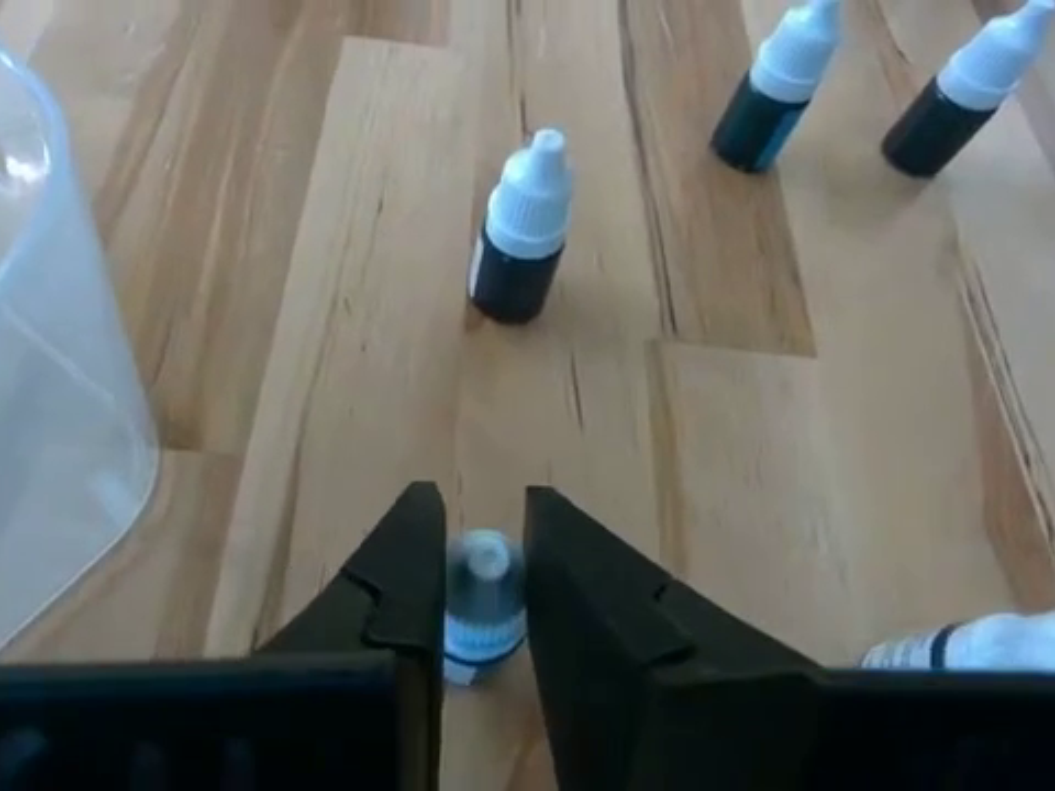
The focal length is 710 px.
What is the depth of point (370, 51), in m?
0.223
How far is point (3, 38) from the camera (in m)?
0.212
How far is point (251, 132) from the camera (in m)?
0.201
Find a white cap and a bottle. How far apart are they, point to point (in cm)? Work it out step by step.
White cap: pixel (981, 78), depth ≈ 19.1 cm
Bottle: pixel (950, 110), depth ≈ 20.0 cm
Offset in the image plane ≈ 0.6 cm
Depth offset = 20.0 - 19.1 = 0.9 cm
Straight-line distance = √(offset in the image plane² + depth offset²) = √(0.6² + 0.9²) = 1.1 cm
